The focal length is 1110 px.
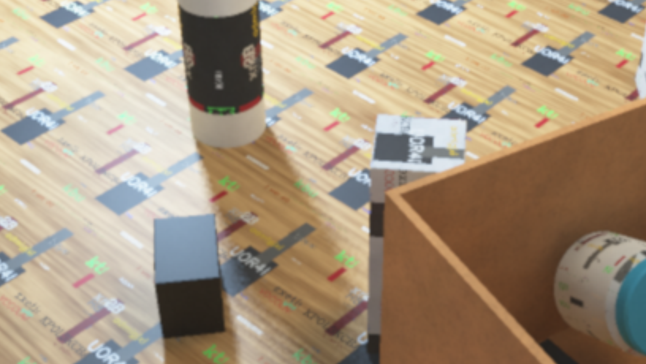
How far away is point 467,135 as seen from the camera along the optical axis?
1.132 meters

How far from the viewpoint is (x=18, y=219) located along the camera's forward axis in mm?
1041

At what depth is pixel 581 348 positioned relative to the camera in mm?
901

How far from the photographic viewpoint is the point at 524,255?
32.59 inches

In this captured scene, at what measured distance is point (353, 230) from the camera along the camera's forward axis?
3.353 ft

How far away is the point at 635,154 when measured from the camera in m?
0.824

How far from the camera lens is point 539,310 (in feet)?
2.891
